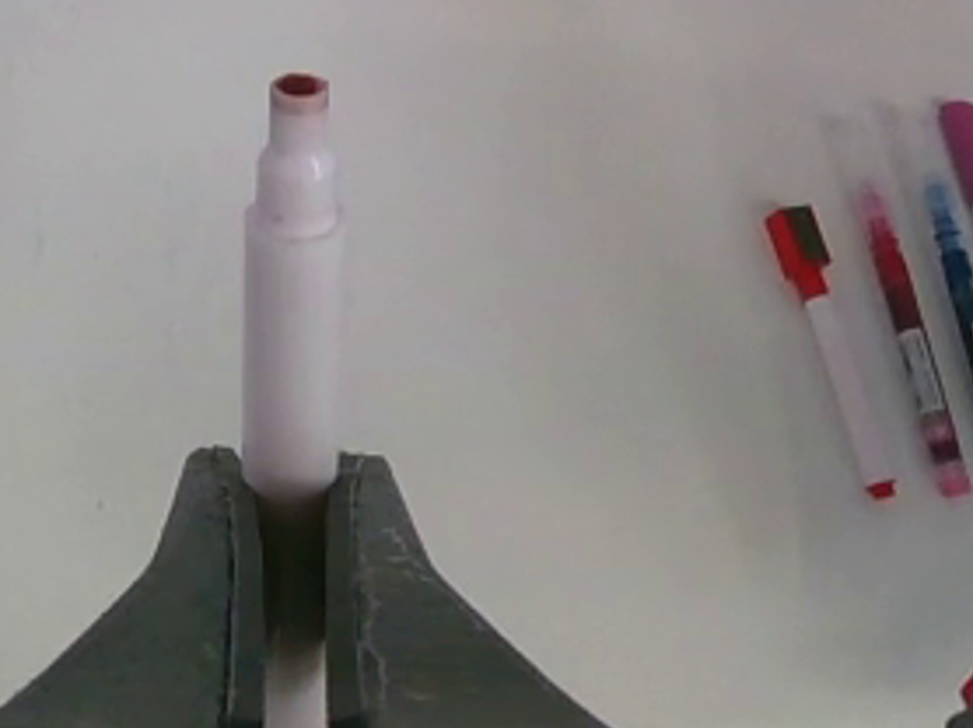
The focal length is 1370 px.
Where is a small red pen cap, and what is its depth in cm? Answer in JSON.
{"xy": [796, 236], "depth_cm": 47.1}
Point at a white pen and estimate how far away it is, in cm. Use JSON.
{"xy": [295, 229], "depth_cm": 11.3}
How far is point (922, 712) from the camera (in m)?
0.43
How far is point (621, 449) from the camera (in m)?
0.44
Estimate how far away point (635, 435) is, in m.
0.44
